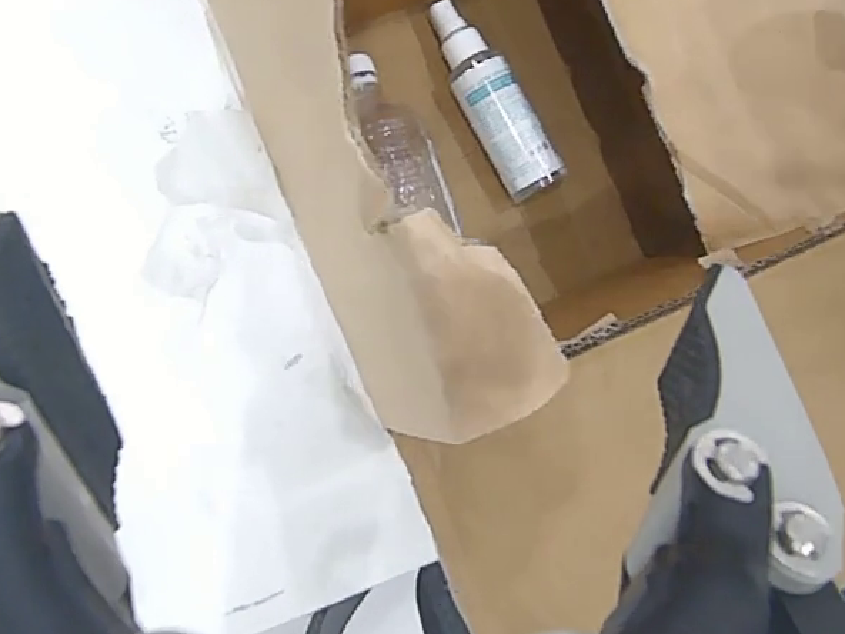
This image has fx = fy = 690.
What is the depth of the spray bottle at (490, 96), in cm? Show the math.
Physical size ~ 14.3 cm
Edges: (438, 1), (541, 189)
Size in the image = sqrt((541 - 438)**2 + (189 - 1)**2) = 214 px
Depth = focal length * physical size / size in the image = 690 * 14.3 / 214 = 46.1 cm
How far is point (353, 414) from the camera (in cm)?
43.3
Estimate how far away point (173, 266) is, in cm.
42.9
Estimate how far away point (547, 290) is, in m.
0.448
